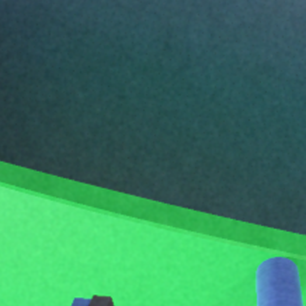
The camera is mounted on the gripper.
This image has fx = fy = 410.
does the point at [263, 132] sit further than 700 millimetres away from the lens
yep
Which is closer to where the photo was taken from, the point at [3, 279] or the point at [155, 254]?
the point at [155, 254]
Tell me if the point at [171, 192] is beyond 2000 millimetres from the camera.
nope
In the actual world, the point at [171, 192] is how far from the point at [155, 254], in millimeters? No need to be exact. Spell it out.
nine hundred seventy-one millimetres
